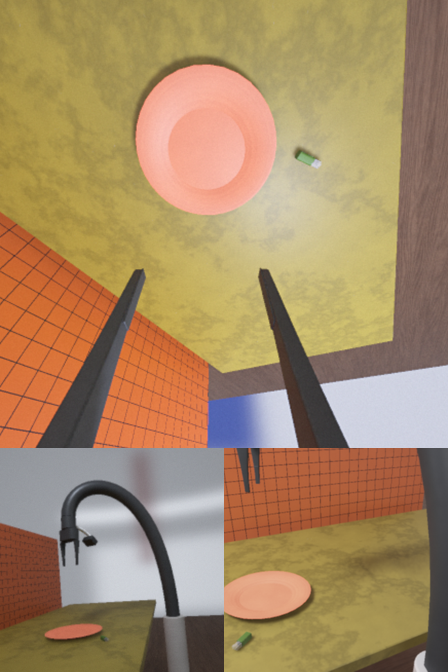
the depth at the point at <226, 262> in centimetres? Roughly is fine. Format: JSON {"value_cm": 50}
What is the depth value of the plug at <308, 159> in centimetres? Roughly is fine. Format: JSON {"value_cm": 36}
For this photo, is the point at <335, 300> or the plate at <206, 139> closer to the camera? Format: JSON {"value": "plate at <206, 139>"}
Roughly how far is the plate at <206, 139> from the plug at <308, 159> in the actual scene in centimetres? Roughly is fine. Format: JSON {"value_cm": 17}
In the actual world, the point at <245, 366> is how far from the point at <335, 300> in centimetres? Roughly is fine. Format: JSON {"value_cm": 55}
